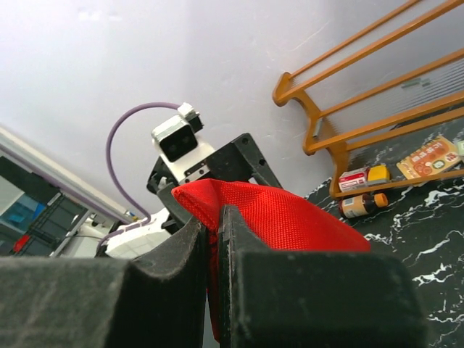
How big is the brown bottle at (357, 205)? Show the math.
True size ≈ 10.1 cm
Endpoints: (339, 211), (386, 198)
Size in the image = sqrt((386 - 339)^2 + (211 - 198)^2) = 49 px
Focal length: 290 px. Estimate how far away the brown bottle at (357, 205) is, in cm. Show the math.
Depth = focal length * true size / size in the image = 290 * 10.1 / 49 = 59.8 cm
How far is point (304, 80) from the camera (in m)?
0.67
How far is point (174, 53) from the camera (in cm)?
67.3
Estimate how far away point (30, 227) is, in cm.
238.9
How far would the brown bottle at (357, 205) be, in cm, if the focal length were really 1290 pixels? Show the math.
Depth = focal length * true size / size in the image = 1290 * 10.1 / 49 = 265.9 cm
